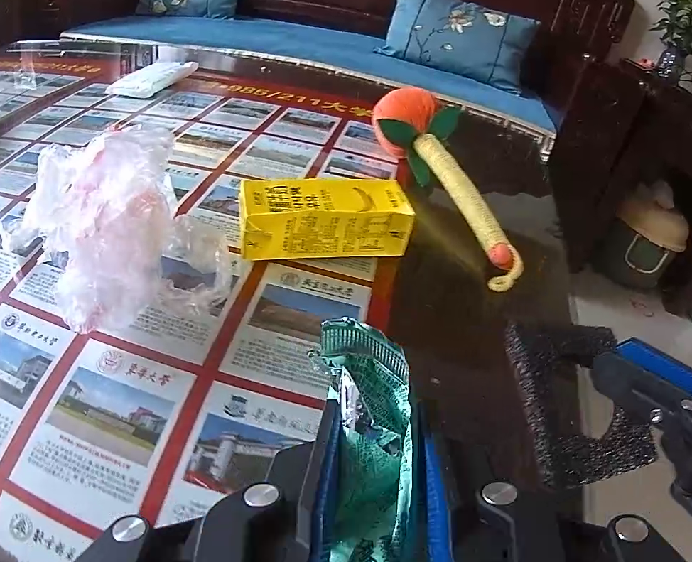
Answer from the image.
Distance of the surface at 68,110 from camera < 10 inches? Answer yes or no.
no
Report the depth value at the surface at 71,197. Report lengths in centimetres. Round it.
20
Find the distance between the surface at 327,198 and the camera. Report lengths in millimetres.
305
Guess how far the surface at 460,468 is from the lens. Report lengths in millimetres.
85
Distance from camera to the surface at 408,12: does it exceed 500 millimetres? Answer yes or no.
yes
